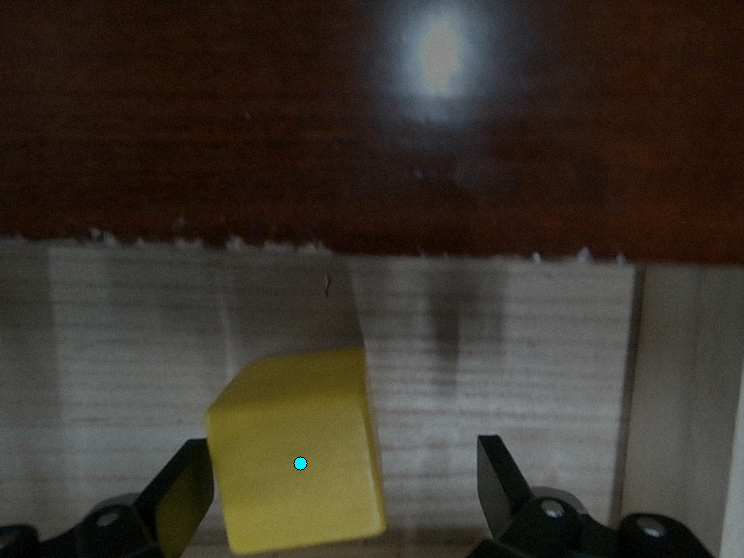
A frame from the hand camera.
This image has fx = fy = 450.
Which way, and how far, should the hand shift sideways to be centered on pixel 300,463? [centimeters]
Left by 1.1cm

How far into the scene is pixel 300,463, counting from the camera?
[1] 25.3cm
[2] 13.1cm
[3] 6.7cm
2

